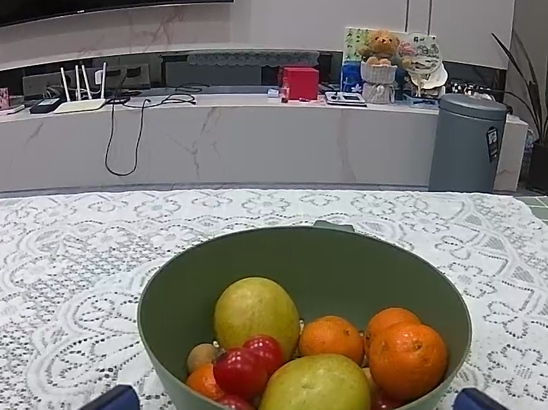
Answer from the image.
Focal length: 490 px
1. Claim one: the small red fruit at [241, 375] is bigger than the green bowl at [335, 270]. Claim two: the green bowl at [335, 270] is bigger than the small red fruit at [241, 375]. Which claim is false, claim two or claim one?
claim one
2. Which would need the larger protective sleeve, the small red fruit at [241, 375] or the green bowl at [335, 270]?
the green bowl
